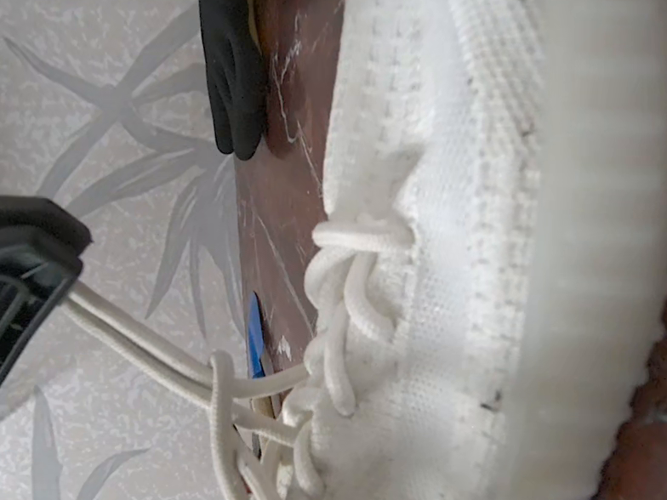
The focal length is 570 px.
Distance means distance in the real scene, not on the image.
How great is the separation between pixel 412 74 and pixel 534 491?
0.306ft

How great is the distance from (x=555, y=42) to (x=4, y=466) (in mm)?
749

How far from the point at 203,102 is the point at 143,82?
0.067m

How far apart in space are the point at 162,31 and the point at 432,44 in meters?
0.607

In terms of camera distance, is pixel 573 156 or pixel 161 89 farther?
pixel 161 89

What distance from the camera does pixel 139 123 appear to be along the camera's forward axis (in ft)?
2.185

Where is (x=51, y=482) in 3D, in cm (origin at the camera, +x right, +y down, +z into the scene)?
(-35.0, 26.9, 66.4)

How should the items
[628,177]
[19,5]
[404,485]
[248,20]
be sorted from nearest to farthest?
[628,177] → [404,485] → [248,20] → [19,5]

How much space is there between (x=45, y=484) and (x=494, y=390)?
2.356 ft

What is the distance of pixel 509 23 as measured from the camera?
0.107m

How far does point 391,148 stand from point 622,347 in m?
0.073

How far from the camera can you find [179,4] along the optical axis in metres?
0.670

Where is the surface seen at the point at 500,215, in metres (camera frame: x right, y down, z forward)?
(0.030, -0.005, 0.107)

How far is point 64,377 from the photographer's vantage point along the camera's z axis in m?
0.661

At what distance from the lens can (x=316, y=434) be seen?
12.8cm

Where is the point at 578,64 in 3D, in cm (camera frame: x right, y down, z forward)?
(3.9, -2.7, 10.0)

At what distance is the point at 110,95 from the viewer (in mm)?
655

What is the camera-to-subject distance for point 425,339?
12.3 cm

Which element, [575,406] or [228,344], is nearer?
[575,406]

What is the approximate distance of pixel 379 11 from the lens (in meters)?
0.155

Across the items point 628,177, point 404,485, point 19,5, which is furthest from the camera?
point 19,5

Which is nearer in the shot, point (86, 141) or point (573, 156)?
point (573, 156)

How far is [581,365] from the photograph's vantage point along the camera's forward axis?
0.334ft
